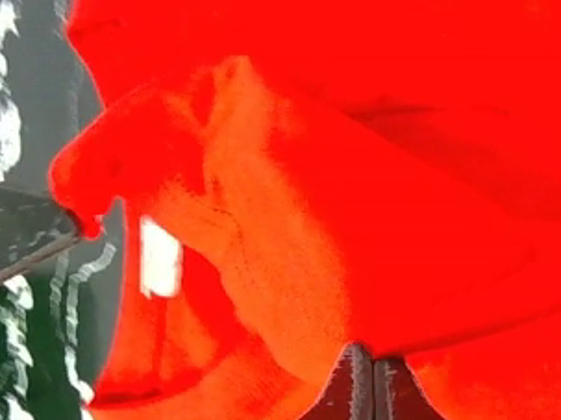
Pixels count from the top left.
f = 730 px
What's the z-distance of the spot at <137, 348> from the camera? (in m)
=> Approximately 0.302 m
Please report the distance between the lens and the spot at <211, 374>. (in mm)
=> Approximately 275 mm
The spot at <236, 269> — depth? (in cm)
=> Approximately 19.5 cm
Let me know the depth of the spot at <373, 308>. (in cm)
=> Approximately 15.5 cm
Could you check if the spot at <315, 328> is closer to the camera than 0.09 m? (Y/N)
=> N
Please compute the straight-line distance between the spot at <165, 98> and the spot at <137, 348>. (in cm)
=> Approximately 14.0 cm
